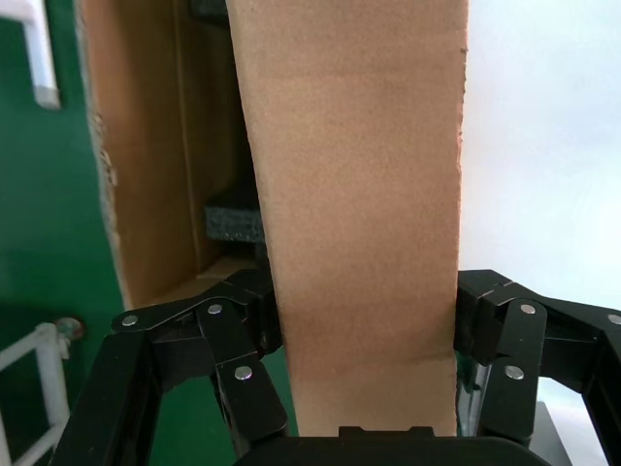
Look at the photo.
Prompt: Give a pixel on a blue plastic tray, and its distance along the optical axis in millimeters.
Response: Can't see any blue plastic tray

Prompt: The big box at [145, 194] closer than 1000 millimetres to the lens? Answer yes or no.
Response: Yes

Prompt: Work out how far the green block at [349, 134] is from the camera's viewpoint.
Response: No green block in this image

